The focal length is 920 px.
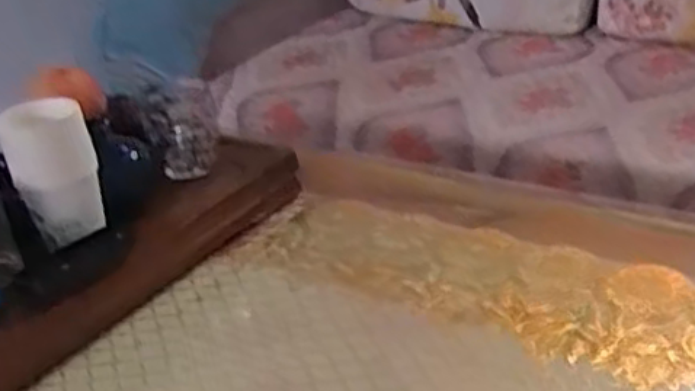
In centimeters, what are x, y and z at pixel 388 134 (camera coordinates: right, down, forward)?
(6.7, -9.8, 147.1)

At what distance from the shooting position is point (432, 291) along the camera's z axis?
87.5 cm

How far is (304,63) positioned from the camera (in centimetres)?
176.3

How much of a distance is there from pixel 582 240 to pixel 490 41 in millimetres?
865

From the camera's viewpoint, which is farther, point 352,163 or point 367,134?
point 367,134

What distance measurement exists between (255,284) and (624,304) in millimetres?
357

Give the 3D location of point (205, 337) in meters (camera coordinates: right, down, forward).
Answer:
(-0.130, 0.131, 0.859)

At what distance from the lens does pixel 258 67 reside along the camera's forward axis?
1833 mm

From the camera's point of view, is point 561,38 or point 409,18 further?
point 409,18

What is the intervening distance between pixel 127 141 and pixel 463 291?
36.9 cm

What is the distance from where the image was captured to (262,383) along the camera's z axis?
2.562ft

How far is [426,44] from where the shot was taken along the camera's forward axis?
1.807 metres

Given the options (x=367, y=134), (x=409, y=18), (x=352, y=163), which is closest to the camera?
(x=352, y=163)

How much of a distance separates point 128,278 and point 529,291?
1.223 ft

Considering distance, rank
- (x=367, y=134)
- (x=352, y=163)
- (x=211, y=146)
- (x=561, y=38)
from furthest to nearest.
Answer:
(x=561, y=38)
(x=367, y=134)
(x=352, y=163)
(x=211, y=146)

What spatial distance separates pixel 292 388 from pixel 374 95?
0.802 m

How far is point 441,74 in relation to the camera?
167.7cm

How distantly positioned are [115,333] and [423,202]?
353mm

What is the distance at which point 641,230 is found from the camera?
92.8 cm

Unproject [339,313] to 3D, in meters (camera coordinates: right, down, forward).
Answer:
(-0.007, 0.109, 0.856)

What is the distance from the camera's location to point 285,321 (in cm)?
85.5

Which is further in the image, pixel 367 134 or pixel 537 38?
pixel 537 38

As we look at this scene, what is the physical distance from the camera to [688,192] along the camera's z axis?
123.7 cm
